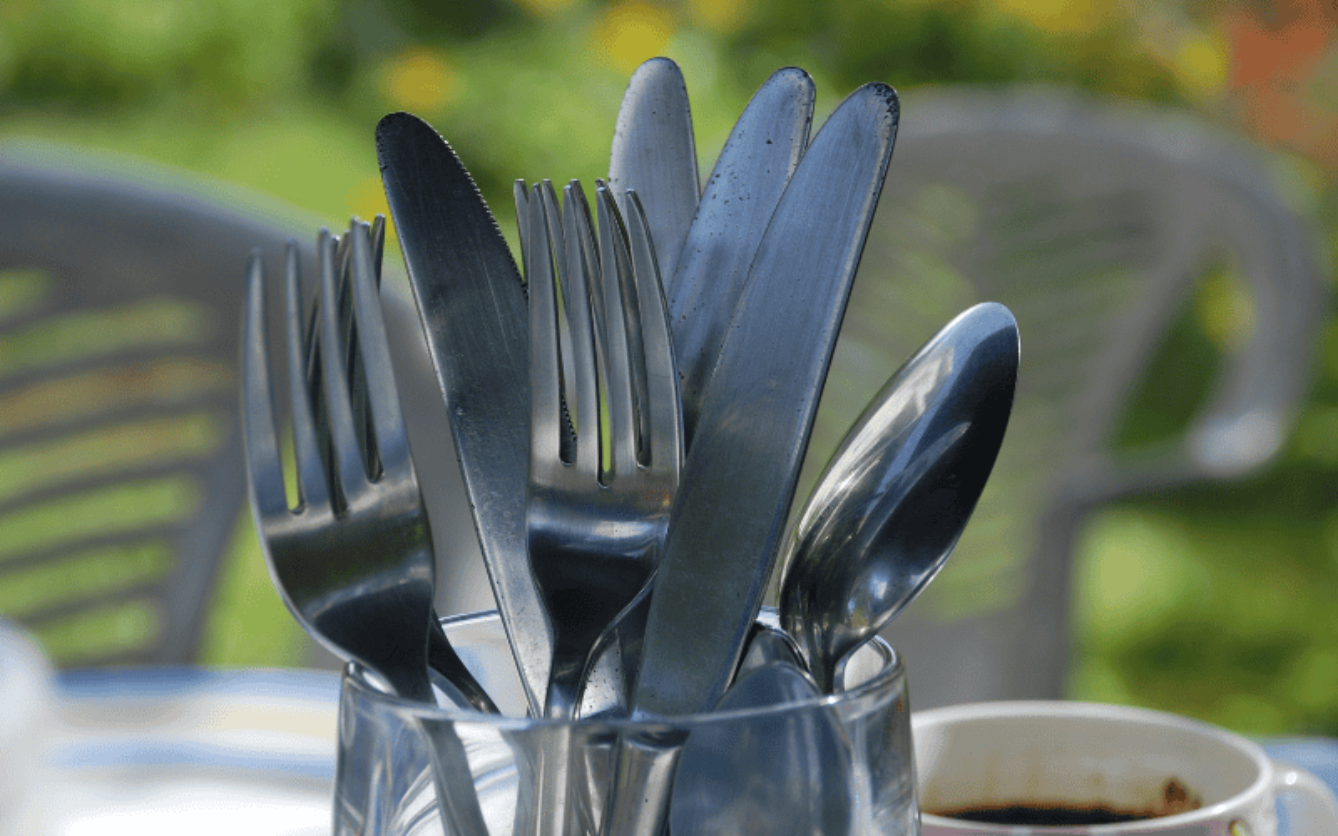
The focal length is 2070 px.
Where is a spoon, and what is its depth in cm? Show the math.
Location: (900, 490)
Endpoints: (806, 657), (1004, 310)
Size in the image = sqrt((1004 - 806)^2 + (657 - 310)^2) = 400 px
Actual size: about 6.5 cm
Depth = focal length * actual size / size in the image = 2070 * 6.5 / 400 = 33.6 cm
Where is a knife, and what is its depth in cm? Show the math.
Location: (763, 410)
Endpoints: (663, 711), (868, 84)
Size in the image = sqrt((868 - 663)^2 + (711 - 84)^2) = 660 px
Actual size: about 10.1 cm
Depth = focal length * actual size / size in the image = 2070 * 10.1 / 660 = 31.7 cm
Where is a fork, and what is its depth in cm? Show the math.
Location: (569, 427)
Endpoints: (574, 713), (599, 186)
Size in the image = sqrt((599 - 574)^2 + (713 - 186)^2) = 528 px
Actual size: about 8.2 cm
Depth = focal length * actual size / size in the image = 2070 * 8.2 / 528 = 32.1 cm
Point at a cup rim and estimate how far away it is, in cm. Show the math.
Location: (643, 726)
Endpoints: (342, 686), (903, 681)
Size in the image = sqrt((903 - 342)^2 + (686 - 681)^2) = 561 px
Actual size: about 8.5 cm
Depth = focal length * actual size / size in the image = 2070 * 8.5 / 561 = 31.4 cm
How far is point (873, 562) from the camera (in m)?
0.335
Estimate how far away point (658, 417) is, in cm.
32.3
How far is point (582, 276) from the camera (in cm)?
33.4
